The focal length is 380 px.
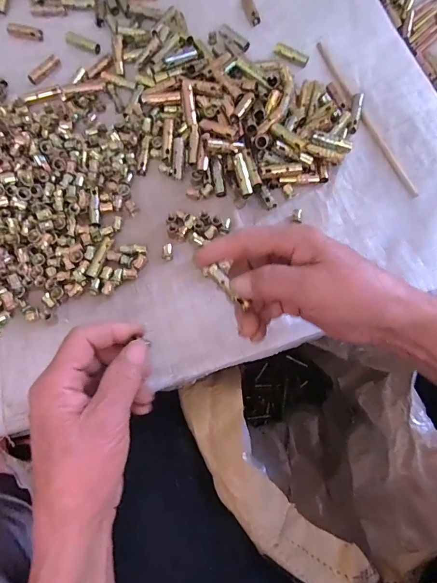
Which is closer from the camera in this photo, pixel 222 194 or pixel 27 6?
pixel 222 194

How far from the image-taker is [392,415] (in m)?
0.384

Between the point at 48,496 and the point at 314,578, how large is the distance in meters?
0.253

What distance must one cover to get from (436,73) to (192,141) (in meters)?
0.303

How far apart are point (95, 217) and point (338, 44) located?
33.7cm

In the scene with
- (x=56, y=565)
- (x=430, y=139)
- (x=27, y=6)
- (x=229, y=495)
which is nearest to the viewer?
(x=56, y=565)

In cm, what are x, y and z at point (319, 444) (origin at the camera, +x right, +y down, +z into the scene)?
(15.0, 22.8, 56.0)

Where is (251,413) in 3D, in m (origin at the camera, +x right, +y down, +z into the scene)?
(0.044, 0.166, 0.509)

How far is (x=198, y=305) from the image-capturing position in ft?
1.129

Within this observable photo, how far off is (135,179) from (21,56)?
21.8 cm

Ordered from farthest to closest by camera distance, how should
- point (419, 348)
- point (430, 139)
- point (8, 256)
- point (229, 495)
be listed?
1. point (430, 139)
2. point (8, 256)
3. point (229, 495)
4. point (419, 348)

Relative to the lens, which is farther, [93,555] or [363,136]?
[363,136]

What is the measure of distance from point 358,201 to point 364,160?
1.87 inches

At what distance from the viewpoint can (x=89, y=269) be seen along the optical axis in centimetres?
34.6

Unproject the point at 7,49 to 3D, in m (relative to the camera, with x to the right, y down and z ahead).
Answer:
(-0.243, -0.279, 0.434)

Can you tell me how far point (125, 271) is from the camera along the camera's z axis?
34.5cm

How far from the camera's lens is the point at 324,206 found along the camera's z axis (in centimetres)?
37.2

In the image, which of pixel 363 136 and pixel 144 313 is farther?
pixel 363 136

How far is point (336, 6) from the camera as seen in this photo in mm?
447

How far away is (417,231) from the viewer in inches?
13.79

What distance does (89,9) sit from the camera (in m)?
0.449

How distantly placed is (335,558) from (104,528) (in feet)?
0.751

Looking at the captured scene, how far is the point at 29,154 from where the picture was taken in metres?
0.362
